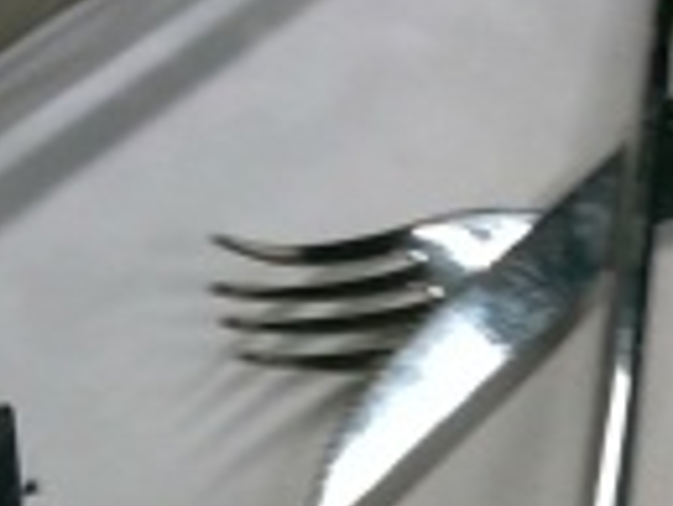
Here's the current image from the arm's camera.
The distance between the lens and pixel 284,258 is 17.9cm.
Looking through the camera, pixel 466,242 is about 18.4cm away.
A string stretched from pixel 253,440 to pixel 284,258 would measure 3.1cm.
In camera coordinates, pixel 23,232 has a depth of 17.6cm.
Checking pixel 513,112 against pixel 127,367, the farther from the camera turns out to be pixel 513,112.
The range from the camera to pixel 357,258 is 18.0cm.
